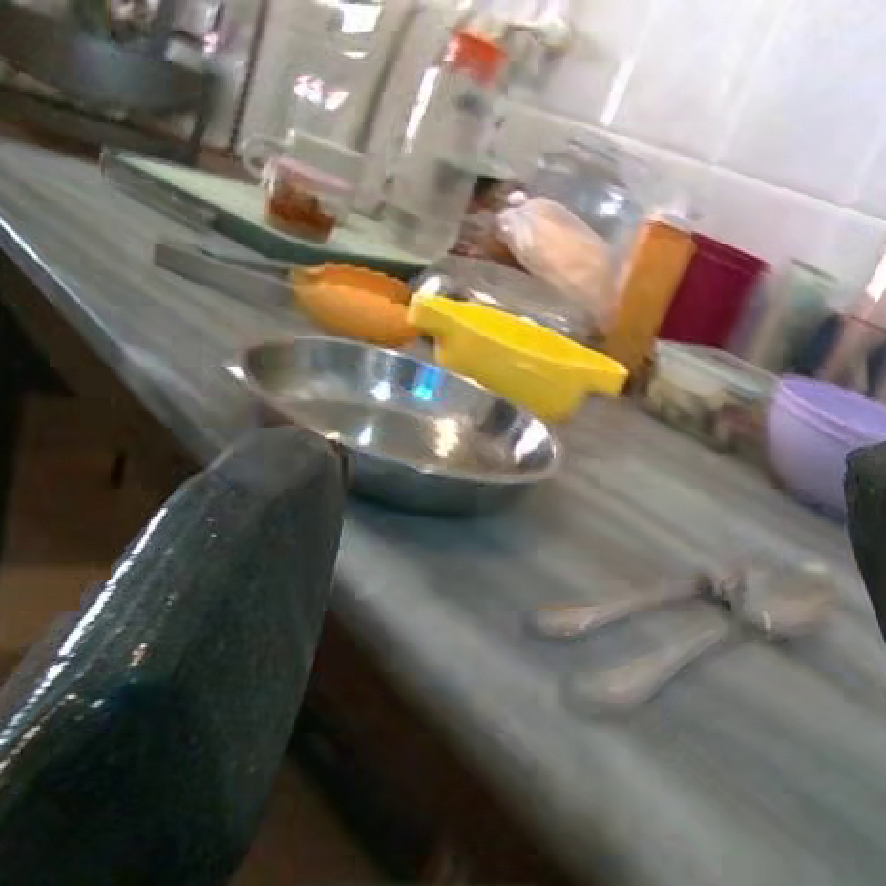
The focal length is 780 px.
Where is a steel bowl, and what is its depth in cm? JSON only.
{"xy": [438, 447], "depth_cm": 39.4}
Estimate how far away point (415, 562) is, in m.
0.297
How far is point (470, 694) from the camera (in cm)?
24.4
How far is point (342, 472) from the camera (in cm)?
9.9
